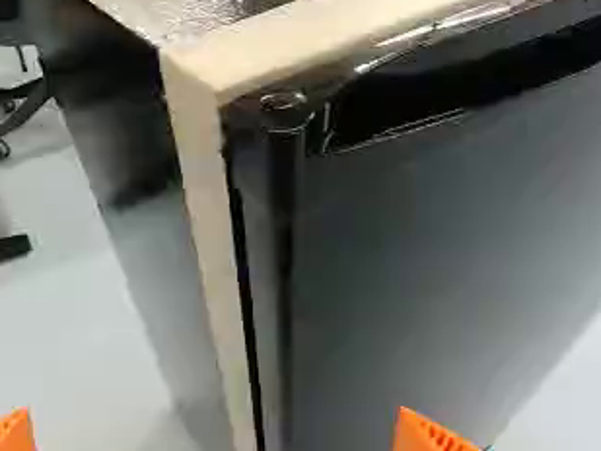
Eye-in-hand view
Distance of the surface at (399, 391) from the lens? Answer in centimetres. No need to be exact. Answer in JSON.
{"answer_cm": 35}
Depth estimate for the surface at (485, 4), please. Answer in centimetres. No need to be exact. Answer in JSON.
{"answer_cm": 22}
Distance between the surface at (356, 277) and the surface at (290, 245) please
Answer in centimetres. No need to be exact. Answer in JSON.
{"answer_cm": 5}
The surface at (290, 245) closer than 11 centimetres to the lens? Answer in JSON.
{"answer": false}
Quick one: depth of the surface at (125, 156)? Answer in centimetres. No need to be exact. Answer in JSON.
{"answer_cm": 33}
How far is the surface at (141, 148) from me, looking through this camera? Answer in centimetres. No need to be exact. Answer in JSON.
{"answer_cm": 29}
